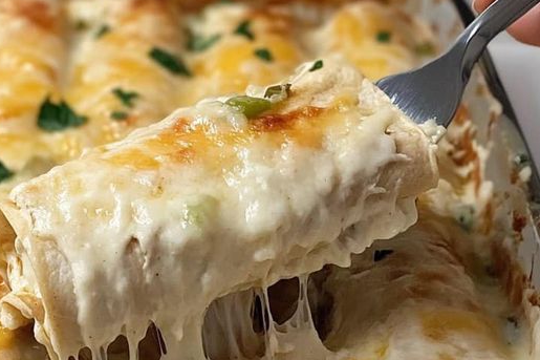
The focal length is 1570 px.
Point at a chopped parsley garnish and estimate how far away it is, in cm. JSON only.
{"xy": [58, 117], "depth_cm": 57.4}
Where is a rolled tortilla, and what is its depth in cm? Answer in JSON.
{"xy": [206, 218], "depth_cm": 45.1}
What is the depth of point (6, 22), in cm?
63.0
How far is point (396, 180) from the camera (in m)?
0.47
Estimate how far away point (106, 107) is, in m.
0.57
